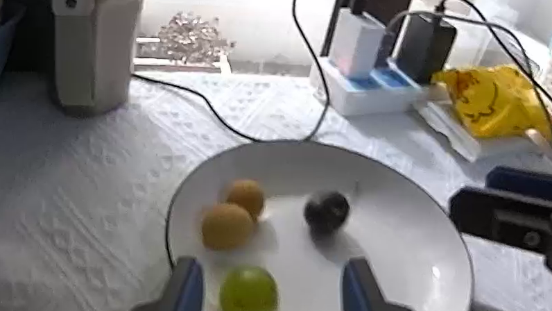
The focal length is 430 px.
**Should someone behind the camera, looking the same way, grab the steel tumbler with their left or right hand to avoid reaching across their body?**
Left.

**Which direction, right or left, in the image should the steel tumbler be carried to place it onto the dark plum?**
Right.

**If each object's y is its pixel distance from the top edge of the image, which is farther from zero, the green fruit near (247, 294) or the dark plum?**
The green fruit.

**Gust hitting the white plate near (417, 230) on its outward-facing side: would it move right or left in the photo?**
Left.

**Trimming the image upward from its lower edge, which of the steel tumbler or the dark plum is the first to be trimmed off?**
The dark plum.

